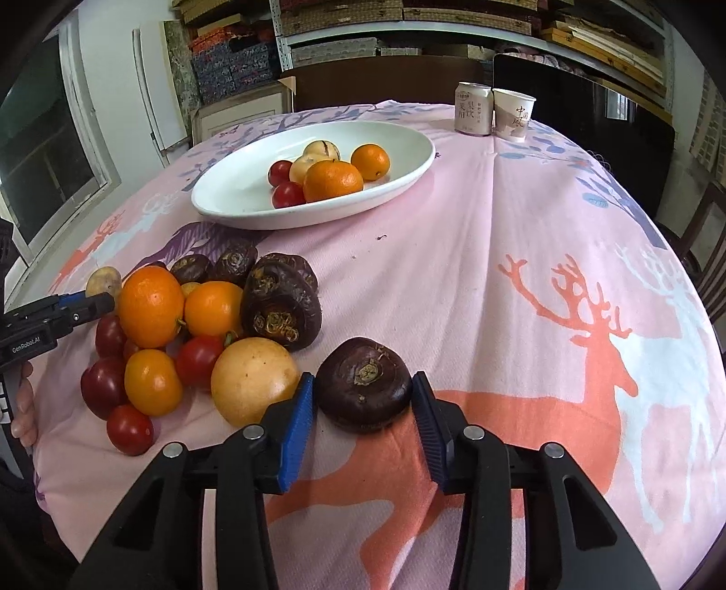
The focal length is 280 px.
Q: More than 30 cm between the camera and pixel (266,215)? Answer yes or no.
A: No.
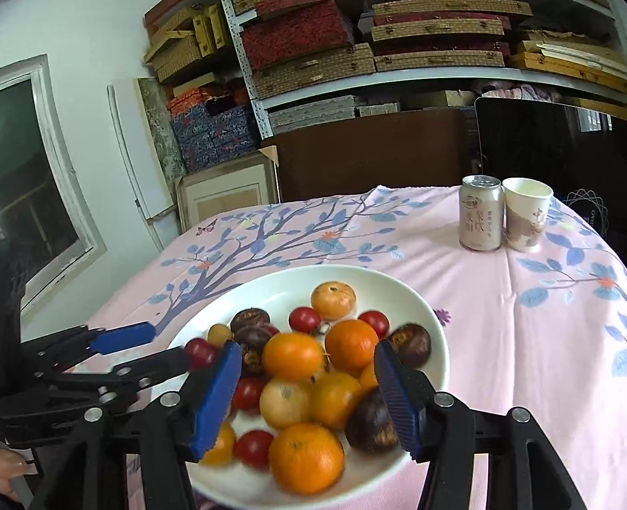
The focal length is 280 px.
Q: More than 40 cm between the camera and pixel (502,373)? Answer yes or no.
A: No.
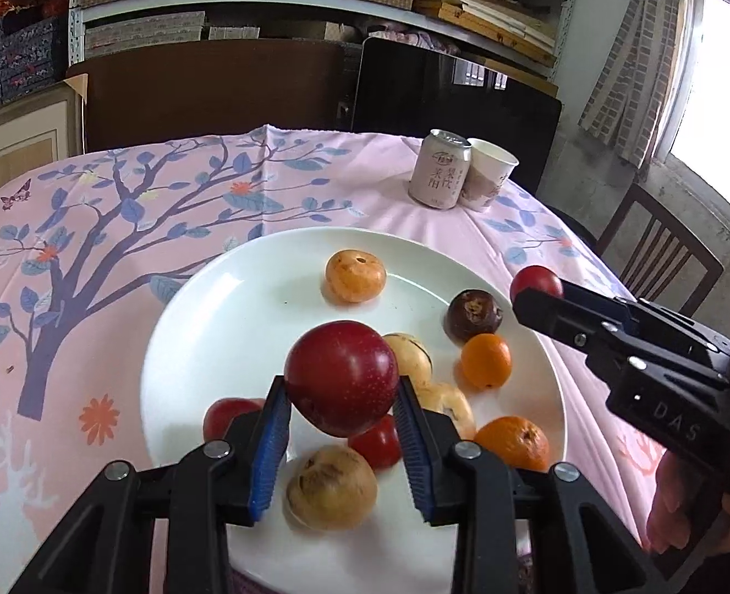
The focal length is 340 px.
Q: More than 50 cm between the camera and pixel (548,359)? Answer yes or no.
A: No.
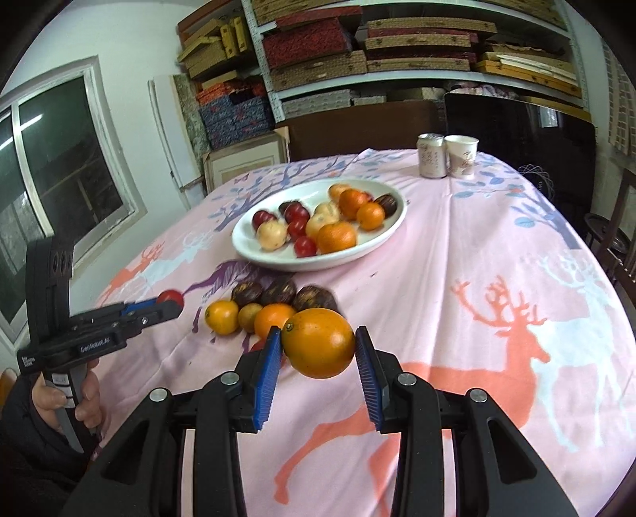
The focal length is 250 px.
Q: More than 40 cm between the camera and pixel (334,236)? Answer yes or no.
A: No.
